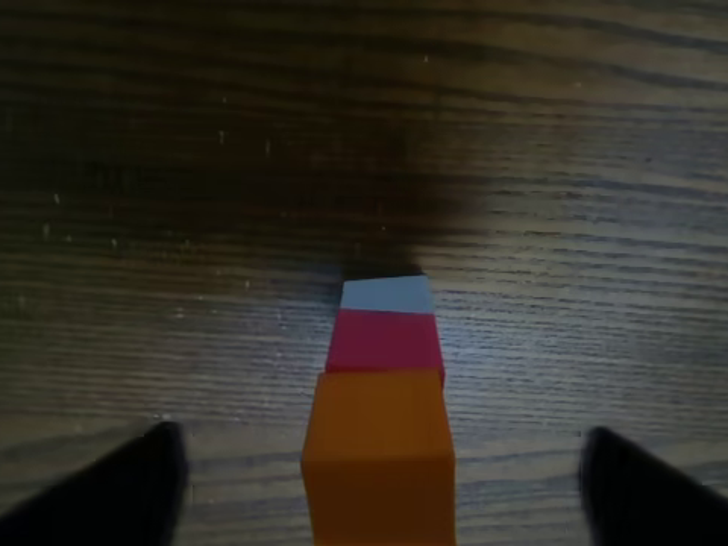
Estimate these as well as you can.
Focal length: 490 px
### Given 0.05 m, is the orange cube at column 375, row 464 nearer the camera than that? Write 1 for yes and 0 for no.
0

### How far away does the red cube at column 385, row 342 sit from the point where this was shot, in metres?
0.114 m.

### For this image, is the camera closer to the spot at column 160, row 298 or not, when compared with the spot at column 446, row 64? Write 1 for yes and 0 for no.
0

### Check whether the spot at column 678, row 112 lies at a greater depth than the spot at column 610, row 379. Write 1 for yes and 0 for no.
0

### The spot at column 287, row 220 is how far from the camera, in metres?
0.147 m.

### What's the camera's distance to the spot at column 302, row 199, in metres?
0.145 m.

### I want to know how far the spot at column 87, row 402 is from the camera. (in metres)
0.172 m.

